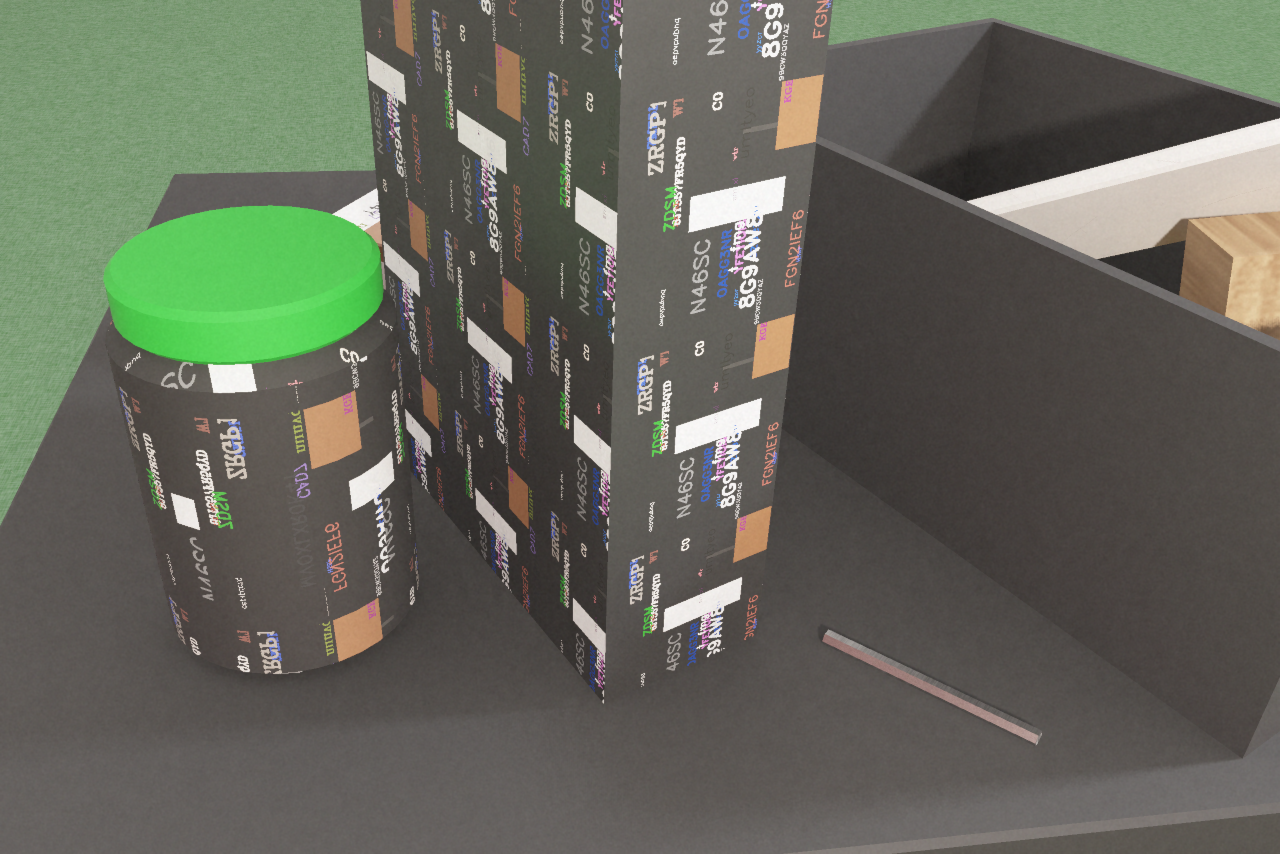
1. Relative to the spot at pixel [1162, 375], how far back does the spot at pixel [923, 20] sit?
around 339.1 cm
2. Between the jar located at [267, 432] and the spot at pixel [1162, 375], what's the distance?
around 24.2 cm
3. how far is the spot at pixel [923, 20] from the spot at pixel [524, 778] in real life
around 377.7 cm
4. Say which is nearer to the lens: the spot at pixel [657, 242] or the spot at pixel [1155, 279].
the spot at pixel [657, 242]
